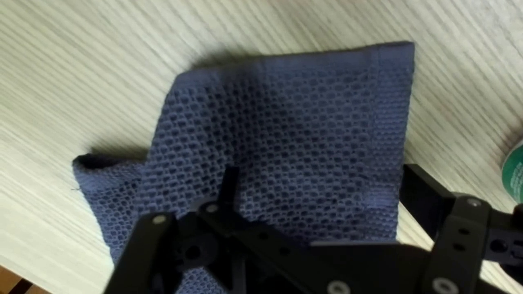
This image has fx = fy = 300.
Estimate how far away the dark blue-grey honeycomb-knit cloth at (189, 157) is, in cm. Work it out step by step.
Physical size ≈ 19.0 cm
Endpoints: (73, 167), (404, 141)
Apparent size = √((404 - 73)² + (167 - 141)²) = 332 px
Depth = focal length · physical size / apparent size = 300 · 19.0 / 332 = 17.2 cm
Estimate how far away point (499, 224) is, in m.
0.11
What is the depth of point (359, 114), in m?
0.15
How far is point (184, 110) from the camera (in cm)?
14.6
